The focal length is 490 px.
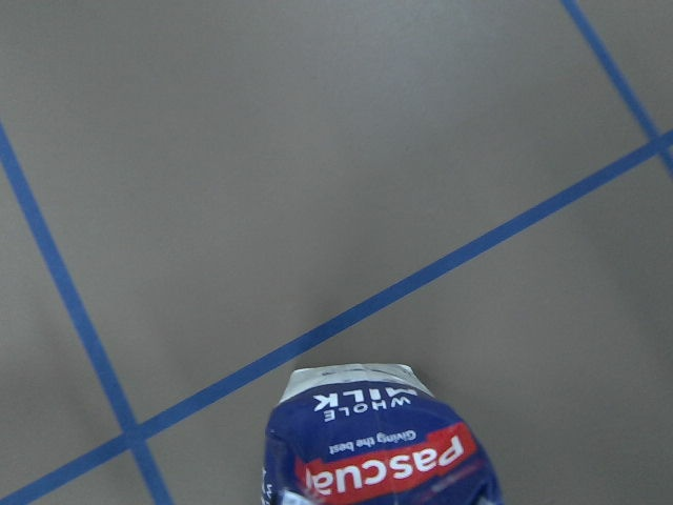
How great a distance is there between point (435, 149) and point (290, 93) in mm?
117

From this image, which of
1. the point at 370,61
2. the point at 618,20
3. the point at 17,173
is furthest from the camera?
the point at 618,20

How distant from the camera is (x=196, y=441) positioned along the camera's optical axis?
312mm

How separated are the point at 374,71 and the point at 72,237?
0.817ft

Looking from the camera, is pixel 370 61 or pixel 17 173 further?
pixel 370 61

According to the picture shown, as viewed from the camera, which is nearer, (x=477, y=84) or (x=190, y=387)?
(x=190, y=387)

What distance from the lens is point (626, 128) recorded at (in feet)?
1.268

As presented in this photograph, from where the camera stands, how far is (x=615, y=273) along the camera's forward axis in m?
0.361

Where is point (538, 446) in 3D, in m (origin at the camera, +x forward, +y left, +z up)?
(0.334, -0.138, -0.131)

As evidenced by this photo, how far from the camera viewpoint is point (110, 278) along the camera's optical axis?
12.82 inches

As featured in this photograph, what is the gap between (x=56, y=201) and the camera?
1.087ft

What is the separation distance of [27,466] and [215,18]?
33.2 centimetres

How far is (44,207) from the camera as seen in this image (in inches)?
12.98

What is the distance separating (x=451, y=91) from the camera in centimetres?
37.9

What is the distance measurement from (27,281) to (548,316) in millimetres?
356

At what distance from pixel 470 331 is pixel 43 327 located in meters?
0.284

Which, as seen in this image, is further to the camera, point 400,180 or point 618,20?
point 618,20

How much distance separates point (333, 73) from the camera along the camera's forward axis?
0.372 metres

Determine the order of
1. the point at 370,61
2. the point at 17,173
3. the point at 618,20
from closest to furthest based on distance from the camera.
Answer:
1. the point at 17,173
2. the point at 370,61
3. the point at 618,20

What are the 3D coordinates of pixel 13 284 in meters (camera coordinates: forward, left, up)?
(0.318, 0.211, -0.019)

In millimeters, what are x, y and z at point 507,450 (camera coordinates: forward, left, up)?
(331, -115, -132)

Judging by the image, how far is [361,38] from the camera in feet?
1.249

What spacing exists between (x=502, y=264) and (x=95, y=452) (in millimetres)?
299
